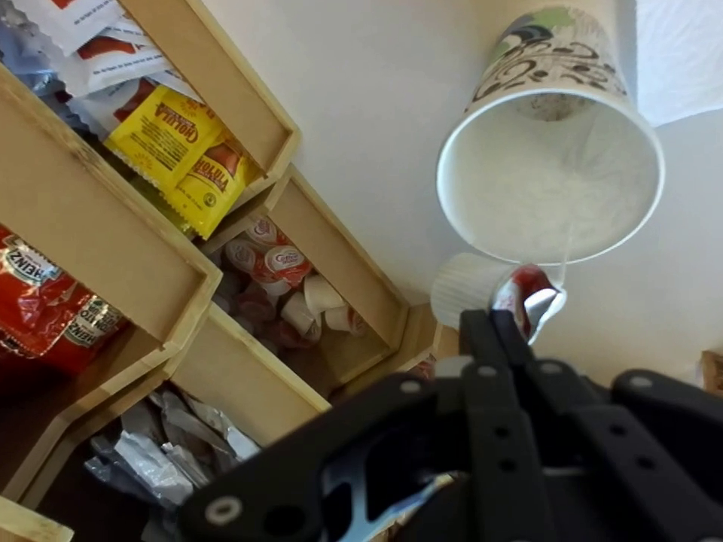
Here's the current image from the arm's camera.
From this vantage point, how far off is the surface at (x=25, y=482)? approx. 25.8 cm
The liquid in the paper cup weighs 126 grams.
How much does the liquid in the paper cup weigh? The liquid in the paper cup weighs 126 grams.
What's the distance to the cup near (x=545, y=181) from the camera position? approx. 28.0 cm
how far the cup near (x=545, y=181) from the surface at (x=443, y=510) approx. 22.6 cm
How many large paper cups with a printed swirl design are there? One
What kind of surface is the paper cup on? The paper cup is on a plain, pale, whitish surface.
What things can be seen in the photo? A paper cup, small creamer tubs, condiment packets, wooden compartments, a black gripper
